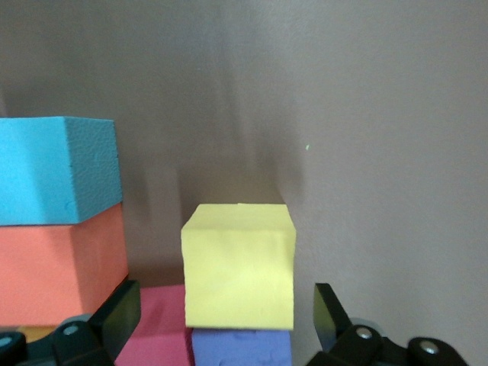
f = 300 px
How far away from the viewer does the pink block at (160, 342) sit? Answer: 6.8 in
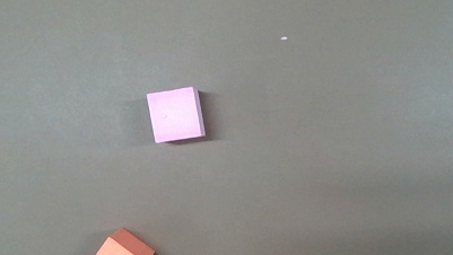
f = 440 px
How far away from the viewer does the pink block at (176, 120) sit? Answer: 21.8 in
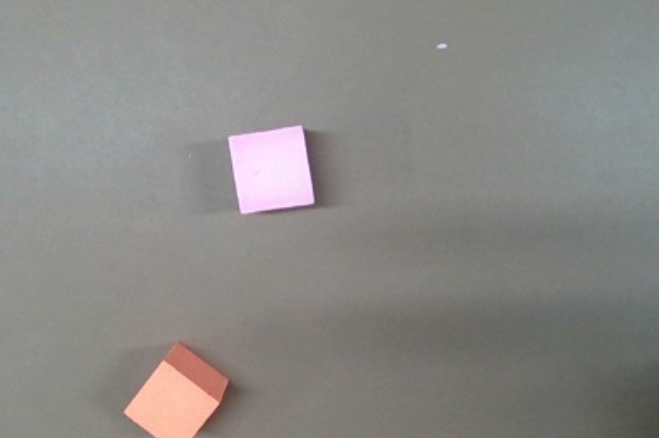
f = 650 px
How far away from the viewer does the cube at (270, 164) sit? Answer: 20.3 in
